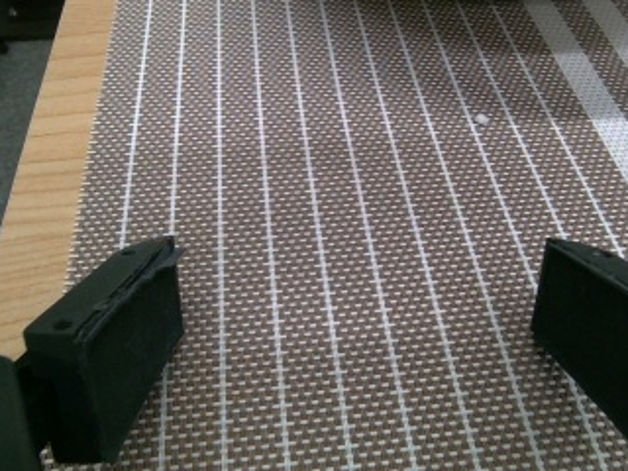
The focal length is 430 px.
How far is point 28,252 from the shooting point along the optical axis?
11.1 cm

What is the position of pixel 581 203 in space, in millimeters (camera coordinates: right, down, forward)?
(74, -9, 115)

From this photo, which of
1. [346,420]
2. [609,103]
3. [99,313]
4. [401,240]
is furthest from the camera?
[609,103]

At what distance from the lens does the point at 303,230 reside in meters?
0.112

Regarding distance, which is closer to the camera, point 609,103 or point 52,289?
point 52,289

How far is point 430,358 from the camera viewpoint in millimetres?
96

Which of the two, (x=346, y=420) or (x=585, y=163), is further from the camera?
(x=585, y=163)

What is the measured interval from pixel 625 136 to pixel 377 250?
8.7 centimetres

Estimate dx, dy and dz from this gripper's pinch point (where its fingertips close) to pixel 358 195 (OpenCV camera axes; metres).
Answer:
(0.001, -0.019, 0.004)

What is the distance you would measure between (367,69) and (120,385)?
118mm

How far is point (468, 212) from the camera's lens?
0.114m

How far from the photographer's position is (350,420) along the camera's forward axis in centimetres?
9.0

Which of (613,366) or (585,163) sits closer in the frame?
(613,366)

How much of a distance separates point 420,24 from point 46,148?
0.429ft

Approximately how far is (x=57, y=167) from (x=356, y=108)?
3.55 inches

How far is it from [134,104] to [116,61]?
0.022 metres

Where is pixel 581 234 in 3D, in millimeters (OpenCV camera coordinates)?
(71, 0, 111)

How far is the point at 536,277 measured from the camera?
105 mm

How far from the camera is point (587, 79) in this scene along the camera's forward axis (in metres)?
0.138

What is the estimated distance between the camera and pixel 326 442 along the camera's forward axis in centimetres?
8.8

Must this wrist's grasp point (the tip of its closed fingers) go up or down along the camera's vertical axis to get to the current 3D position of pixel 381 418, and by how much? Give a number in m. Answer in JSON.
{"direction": "down", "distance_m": 0.031}

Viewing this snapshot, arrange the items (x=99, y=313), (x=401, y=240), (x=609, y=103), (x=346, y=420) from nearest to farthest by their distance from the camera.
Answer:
(x=99, y=313) < (x=346, y=420) < (x=401, y=240) < (x=609, y=103)

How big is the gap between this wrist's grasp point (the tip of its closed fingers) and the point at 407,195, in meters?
0.024

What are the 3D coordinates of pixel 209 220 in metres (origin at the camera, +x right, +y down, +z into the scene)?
(-0.028, -0.004, 0.114)

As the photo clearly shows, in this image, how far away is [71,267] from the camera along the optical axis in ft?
0.357

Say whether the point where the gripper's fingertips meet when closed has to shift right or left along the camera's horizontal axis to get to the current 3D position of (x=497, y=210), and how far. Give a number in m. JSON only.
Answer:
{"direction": "right", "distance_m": 0.038}

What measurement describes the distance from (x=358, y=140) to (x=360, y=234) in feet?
0.104
